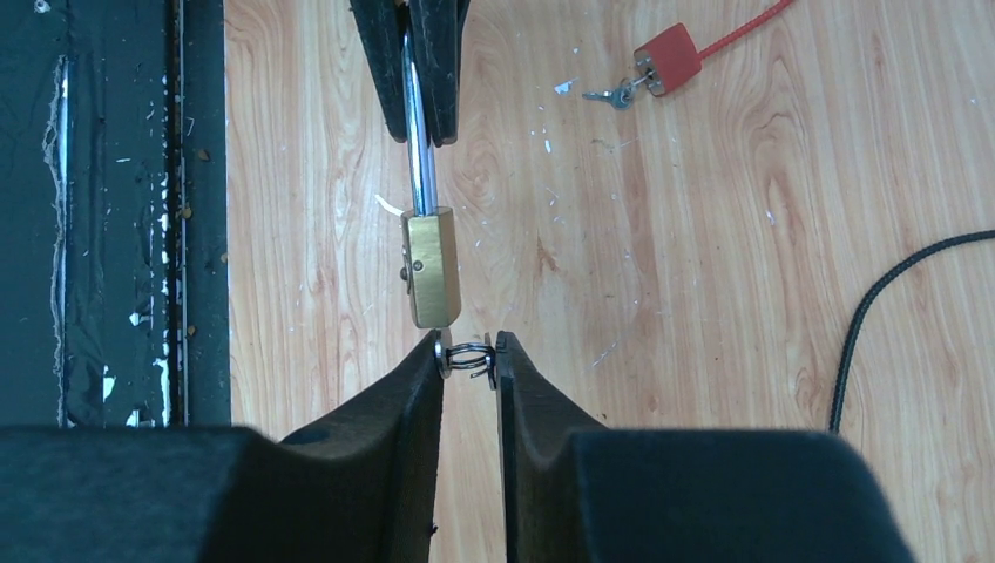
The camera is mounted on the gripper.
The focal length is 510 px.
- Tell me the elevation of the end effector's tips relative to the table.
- approximately 16.8 cm
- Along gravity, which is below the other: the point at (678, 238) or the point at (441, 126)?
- the point at (678, 238)
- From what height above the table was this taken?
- approximately 31.9 cm
